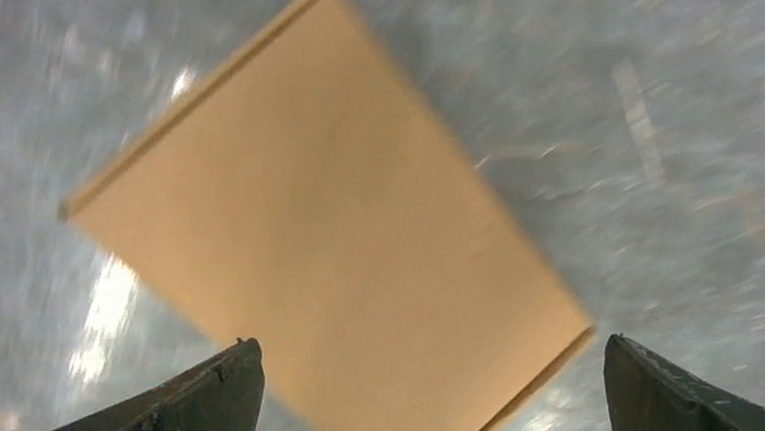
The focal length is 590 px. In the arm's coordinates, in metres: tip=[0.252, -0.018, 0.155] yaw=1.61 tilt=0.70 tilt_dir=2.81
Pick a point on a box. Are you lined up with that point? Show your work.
Box: pixel (298, 204)
Going straight down, the gripper lands at: (359, 273)
Error right in the image: about -0.024 m
Error up in the image: about 0.031 m
Image right, in the arm's axes = (cos(yaw), sin(yaw)) = (cos(1.61), sin(1.61)) = (-0.039, 0.999)
Image up, in the arm's axes = (-sin(yaw), cos(yaw)) = (-0.999, -0.039)
Move = error right * image right + error up * image up = -0.024 * (-0.039, 0.999) + 0.031 * (-0.999, -0.039) = (-0.030, -0.025) m
New position = tip + move = (0.252, -0.018) + (-0.030, -0.025) = (0.222, -0.043) m
Length of the move = sqrt((-0.030)^2 + (-0.025)^2) = 0.039 m
Lined up (within 0.02 m)? 0.039 >= 0.02, so no
